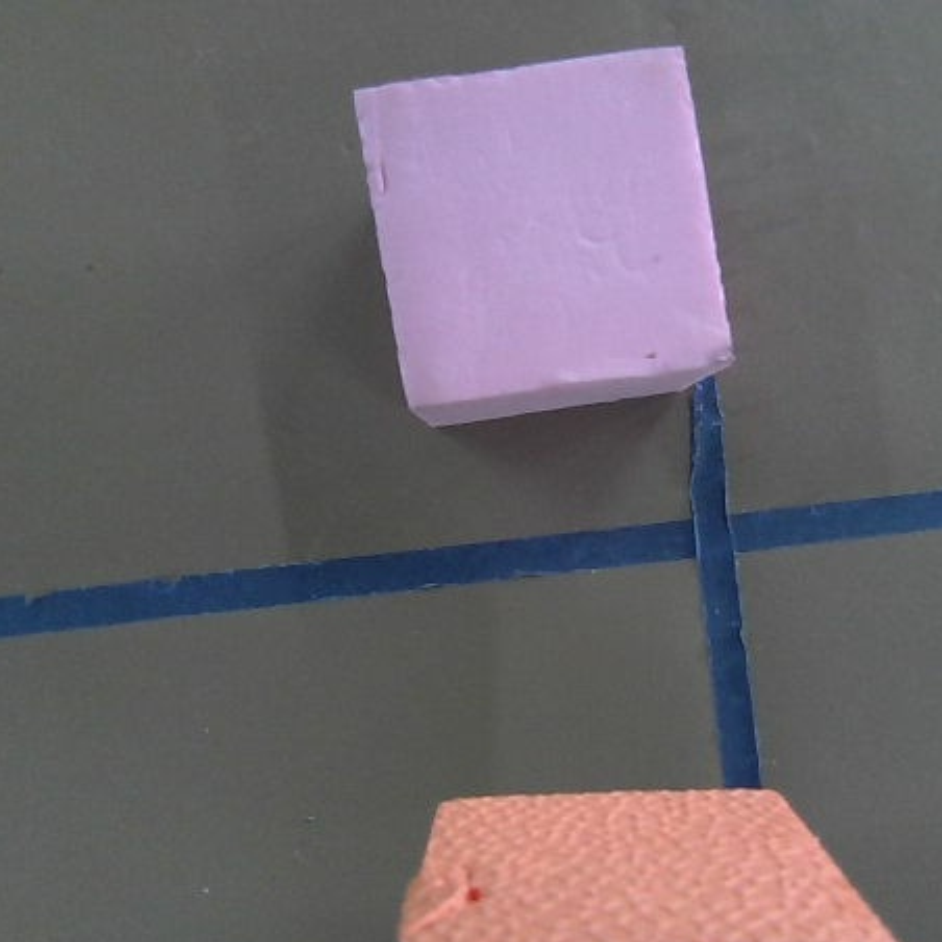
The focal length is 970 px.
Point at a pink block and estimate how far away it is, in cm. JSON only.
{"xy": [547, 240], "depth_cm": 17.9}
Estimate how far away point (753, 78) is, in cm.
24.0
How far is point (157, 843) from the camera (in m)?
0.235
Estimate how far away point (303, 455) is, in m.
0.236
